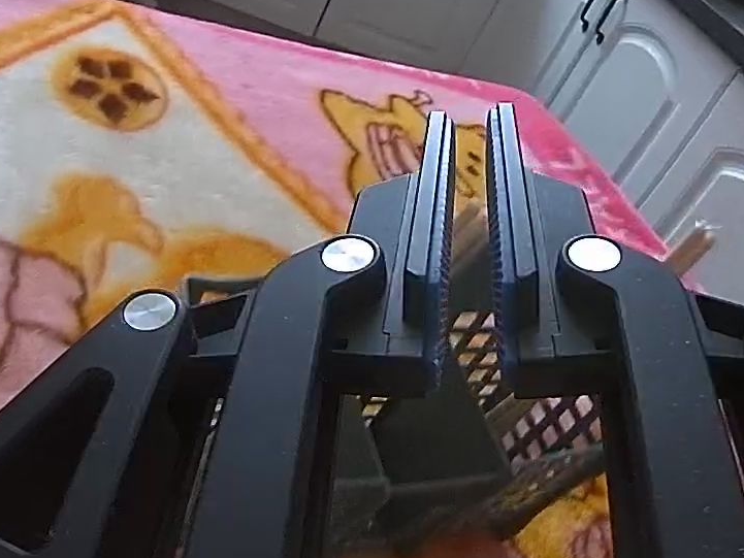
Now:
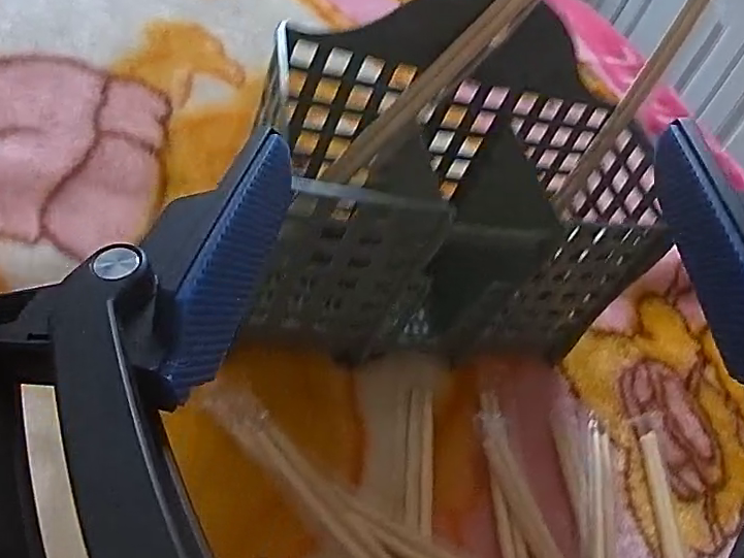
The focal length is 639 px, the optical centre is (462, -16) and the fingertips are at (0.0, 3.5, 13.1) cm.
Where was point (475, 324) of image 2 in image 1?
[419, 529]
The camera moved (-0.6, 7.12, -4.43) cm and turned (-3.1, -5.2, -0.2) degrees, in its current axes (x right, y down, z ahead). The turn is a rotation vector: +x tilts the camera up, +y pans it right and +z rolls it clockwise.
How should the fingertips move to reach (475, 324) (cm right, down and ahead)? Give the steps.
Match in image 1: (419, 529)
Lens distortion: too large to triangulate
Estimated depth ≈ 25.3 cm
Right of the camera ≈ 0.6 cm
Down from the camera ≈ 15.0 cm
From the fingertips = (right, down, depth) − fingertips = (0.6, 15.0, 25.3) − (0.0, 3.5, 13.1) = (0.6, 11.5, 12.2) cm
Would closing now pinch that exact spot? no
